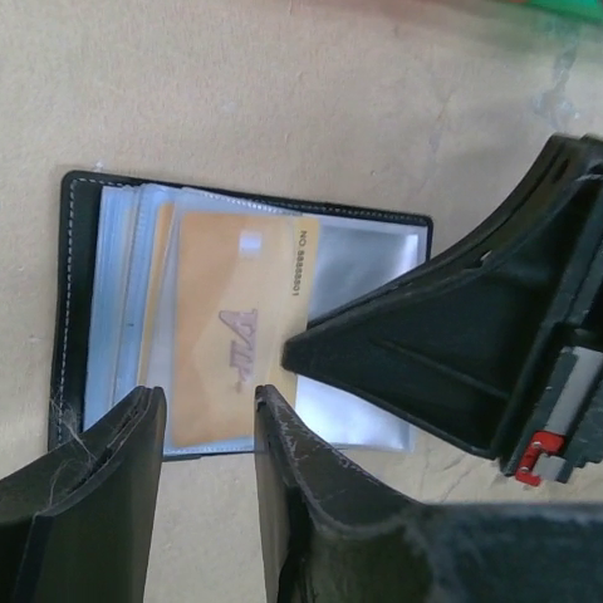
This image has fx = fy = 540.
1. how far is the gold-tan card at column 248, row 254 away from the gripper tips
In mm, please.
About 74 mm from the gold-tan card at column 248, row 254.
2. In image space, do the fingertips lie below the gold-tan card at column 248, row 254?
Yes.
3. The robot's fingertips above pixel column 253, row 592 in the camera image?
Yes.
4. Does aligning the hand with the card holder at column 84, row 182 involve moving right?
No.
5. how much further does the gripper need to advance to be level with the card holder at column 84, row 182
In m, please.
0.068 m along the approach axis.
